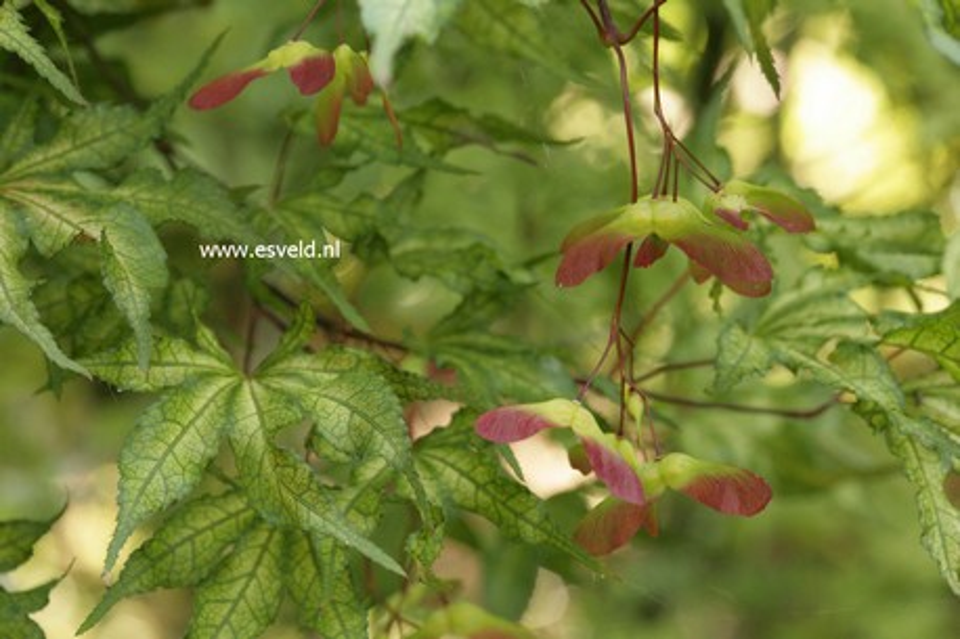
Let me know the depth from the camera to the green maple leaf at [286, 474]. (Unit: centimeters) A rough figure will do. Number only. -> 32
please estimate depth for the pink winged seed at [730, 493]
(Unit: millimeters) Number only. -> 314
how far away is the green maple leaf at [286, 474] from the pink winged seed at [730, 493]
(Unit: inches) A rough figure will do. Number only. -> 3
